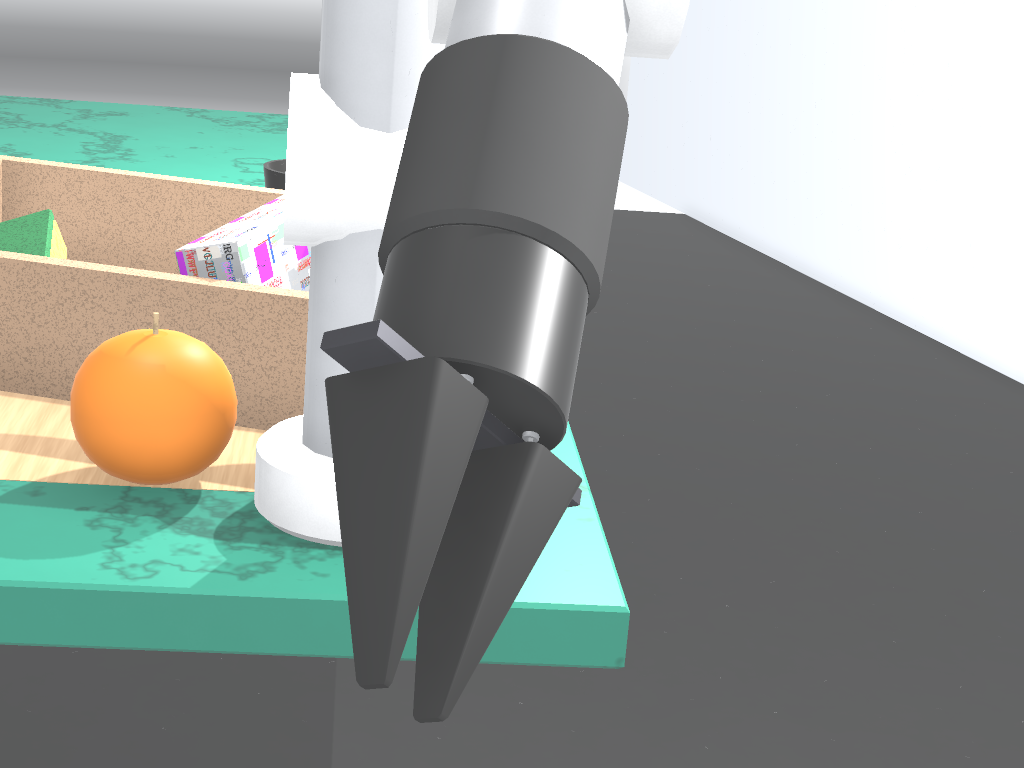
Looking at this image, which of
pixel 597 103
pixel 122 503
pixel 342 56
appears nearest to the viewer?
pixel 597 103

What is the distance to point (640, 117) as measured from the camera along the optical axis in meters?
5.828

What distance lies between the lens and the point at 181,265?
966 millimetres

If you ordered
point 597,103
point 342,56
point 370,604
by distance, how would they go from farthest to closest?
1. point 342,56
2. point 597,103
3. point 370,604

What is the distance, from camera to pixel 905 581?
9.328 feet

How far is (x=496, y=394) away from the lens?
0.508 metres

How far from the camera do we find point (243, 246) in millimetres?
962

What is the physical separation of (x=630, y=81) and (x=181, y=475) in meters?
5.179

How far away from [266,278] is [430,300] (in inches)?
19.47

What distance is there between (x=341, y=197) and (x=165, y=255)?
465mm

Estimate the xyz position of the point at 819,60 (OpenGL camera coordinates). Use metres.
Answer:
(0.819, 0.861, -4.772)

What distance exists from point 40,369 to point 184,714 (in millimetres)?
1346

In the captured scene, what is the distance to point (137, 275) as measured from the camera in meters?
0.944

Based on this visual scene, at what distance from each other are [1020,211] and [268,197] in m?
3.104

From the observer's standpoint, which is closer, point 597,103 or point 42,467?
point 597,103

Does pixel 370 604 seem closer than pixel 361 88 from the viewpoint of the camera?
Yes

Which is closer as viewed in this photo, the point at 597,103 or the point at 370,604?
the point at 370,604

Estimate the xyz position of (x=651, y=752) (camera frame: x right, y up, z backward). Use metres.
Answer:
(0.175, -0.461, -2.242)

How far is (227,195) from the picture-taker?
1185 mm

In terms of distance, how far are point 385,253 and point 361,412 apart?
67 mm

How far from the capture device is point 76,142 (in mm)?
1703

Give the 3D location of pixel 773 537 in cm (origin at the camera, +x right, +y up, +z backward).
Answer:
(43.5, -25.5, -298.1)

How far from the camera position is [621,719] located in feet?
7.611
